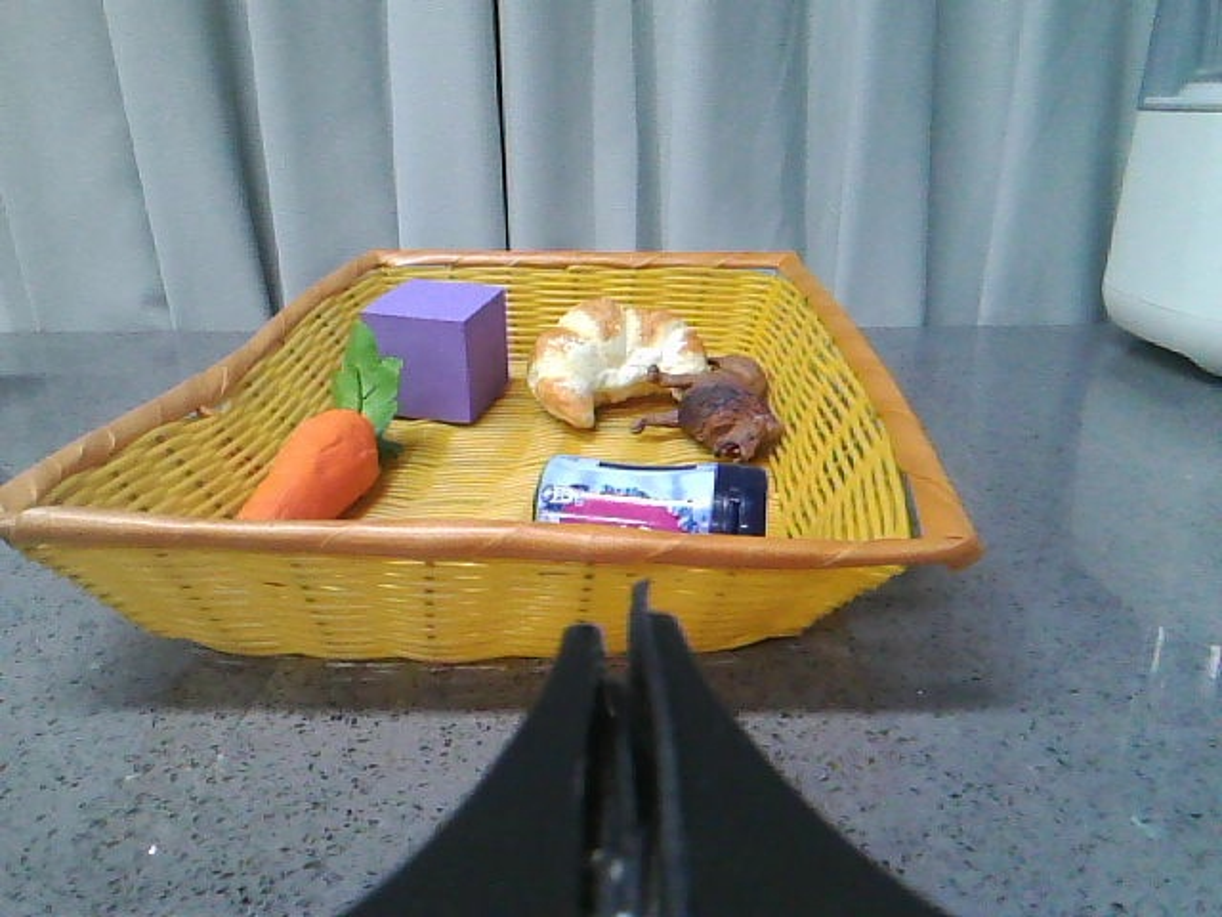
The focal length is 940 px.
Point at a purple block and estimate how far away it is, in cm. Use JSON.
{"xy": [443, 325], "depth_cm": 48.3}
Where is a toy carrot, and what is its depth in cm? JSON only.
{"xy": [329, 459], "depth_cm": 39.3}
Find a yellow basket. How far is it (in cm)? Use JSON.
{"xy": [440, 572], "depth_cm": 26.5}
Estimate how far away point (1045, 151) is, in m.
0.715
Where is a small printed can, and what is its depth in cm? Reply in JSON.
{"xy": [707, 497], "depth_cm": 31.1}
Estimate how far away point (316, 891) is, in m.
0.226
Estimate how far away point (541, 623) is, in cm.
28.3
